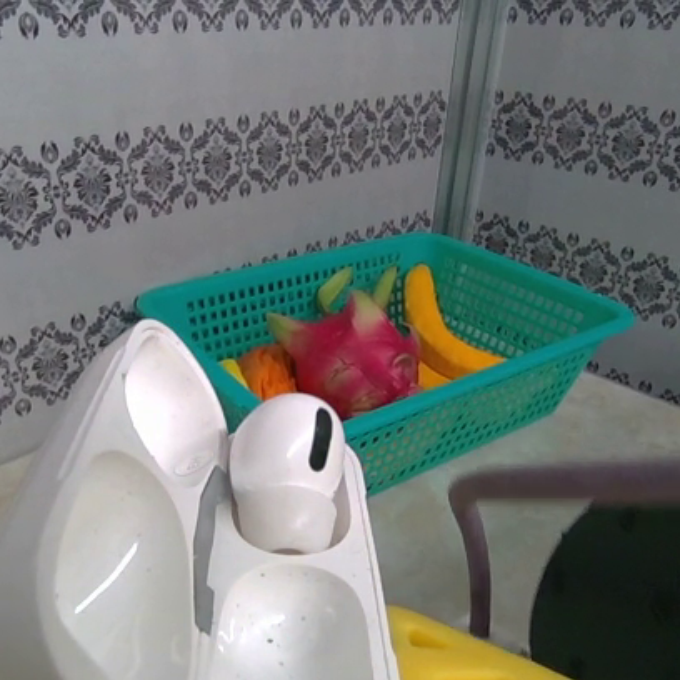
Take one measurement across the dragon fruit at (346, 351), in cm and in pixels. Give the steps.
Real size ~ 9.0 cm
Opposite edges: (295, 371), (399, 332)
Size in pixels = sqrt((399 - 295)**2 + (371 - 332)**2) = 111 px
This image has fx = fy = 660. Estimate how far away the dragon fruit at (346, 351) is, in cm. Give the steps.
Distance = focal length * real size / size in pixels = 660 * 9.0 / 111 = 53.5 cm
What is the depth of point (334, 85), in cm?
61.5
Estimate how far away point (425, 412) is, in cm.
44.2
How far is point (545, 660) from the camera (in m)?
0.162
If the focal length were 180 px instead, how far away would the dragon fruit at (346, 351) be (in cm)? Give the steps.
Distance = focal length * real size / size in pixels = 180 * 9.0 / 111 = 14.6 cm
